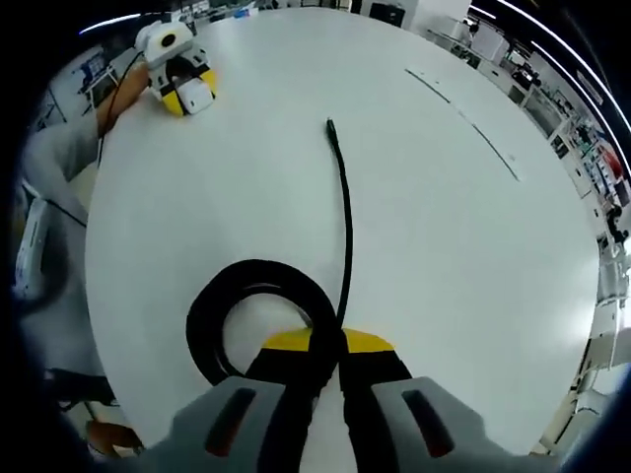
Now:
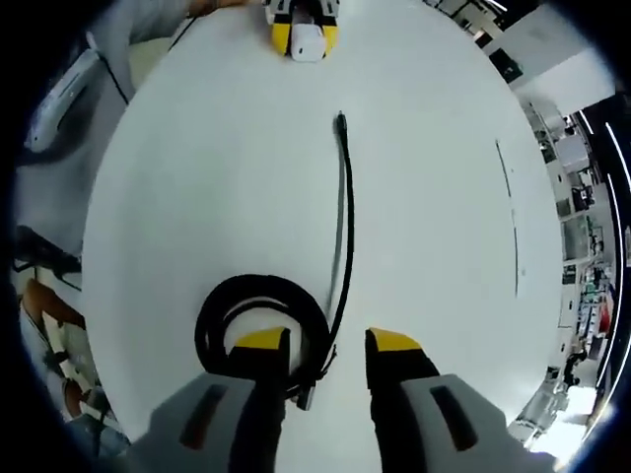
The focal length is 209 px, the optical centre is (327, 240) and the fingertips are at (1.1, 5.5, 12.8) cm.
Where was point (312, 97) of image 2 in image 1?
[221, 131]
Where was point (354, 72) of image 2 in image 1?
[248, 93]
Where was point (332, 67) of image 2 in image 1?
[228, 100]
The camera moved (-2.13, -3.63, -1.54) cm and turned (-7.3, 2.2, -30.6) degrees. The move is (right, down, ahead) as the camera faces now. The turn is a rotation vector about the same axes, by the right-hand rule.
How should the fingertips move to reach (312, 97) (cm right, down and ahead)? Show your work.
Match in image 1: (221, 131)
Lens distortion: too large to triangulate
Estimated depth ≈ 16.8 cm
Right of the camera ≈ -1.5 cm
Down from the camera ≈ -14.0 cm
From the fingertips = (right, down, depth) - fingertips = (-1.5, -14.0, 16.8) - (1.1, 5.5, 12.8) = (-2.6, -19.5, 4.0) cm
Between the fingers? no
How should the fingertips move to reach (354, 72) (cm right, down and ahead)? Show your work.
Match in image 1: (248, 93)
Lens distortion: too large to triangulate
Estimated depth ≈ 19.1 cm
Right of the camera ≈ 3.3 cm
Down from the camera ≈ -20.5 cm
From the fingertips = (right, down, depth) - fingertips = (3.3, -20.5, 19.1) - (1.1, 5.5, 12.8) = (2.2, -26.0, 6.3) cm
Between the fingers? no
